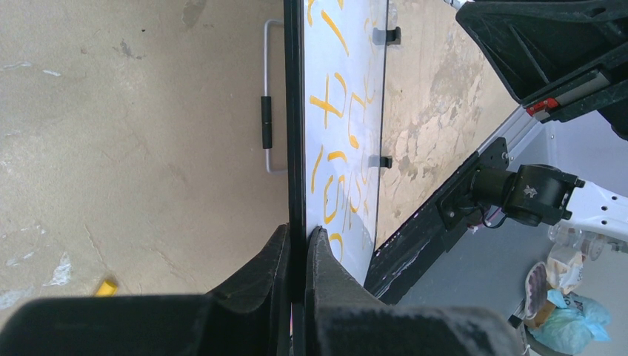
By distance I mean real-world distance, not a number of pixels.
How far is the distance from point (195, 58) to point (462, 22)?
0.22m

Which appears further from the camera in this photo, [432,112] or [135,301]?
[432,112]

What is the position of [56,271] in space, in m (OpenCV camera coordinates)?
(-0.217, 0.075, 0.260)

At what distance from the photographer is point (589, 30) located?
0.19 meters

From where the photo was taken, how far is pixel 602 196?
0.42 m

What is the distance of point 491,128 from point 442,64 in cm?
19.1

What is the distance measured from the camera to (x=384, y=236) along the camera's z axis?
1.573 ft

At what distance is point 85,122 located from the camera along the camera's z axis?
0.814 ft

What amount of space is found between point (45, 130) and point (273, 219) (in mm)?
216

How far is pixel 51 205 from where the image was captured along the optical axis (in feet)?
0.81

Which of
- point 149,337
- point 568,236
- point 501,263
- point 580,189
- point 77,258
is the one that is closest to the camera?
point 149,337

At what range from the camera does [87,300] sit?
3.3cm

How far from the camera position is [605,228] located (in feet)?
1.35

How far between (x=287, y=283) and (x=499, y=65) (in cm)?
22.3

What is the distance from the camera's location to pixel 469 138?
0.55 metres

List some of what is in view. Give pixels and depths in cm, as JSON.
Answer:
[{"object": "metal stand handle", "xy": [269, 104], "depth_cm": 32.8}]

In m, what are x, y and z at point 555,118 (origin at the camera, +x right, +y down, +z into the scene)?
(0.161, -0.042, 0.213)

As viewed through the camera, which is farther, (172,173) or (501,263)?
(501,263)
